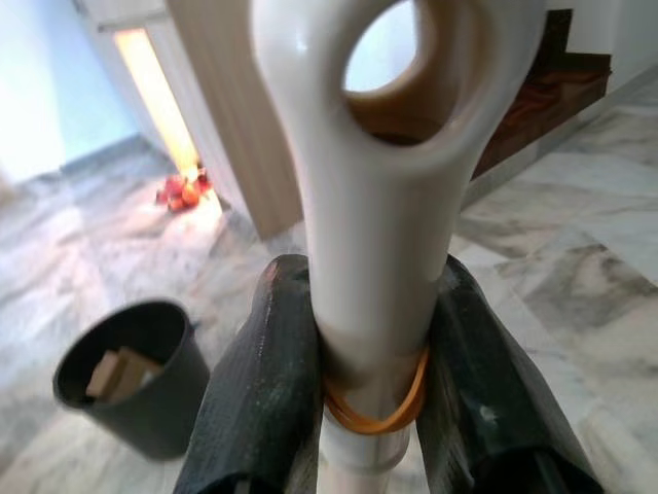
Prompt: What distance separates the point at <558, 324> from the camera? (in cm)
Response: roughly 98.5 centimetres

Prompt: Where along the depth axis is the point at <21, 459>, counting from the camera? (in cm)
Response: roughly 103.2 centimetres

Prompt: Compute the depth of the point at <323, 406> in camera coordinates. (in cm)
Response: roughly 6.7 centimetres

